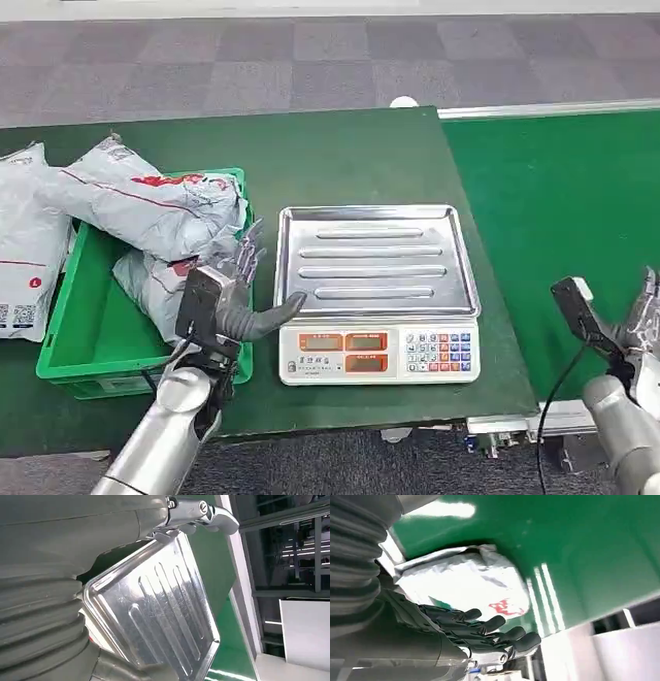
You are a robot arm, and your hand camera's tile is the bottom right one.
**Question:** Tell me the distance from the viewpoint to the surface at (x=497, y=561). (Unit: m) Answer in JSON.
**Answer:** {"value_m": 0.250}

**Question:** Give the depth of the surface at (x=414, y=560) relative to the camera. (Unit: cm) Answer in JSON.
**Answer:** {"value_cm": 27.8}

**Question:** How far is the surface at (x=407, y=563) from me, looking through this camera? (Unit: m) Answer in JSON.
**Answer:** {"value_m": 0.284}

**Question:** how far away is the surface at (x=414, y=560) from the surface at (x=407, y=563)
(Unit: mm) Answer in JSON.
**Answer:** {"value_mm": 16}

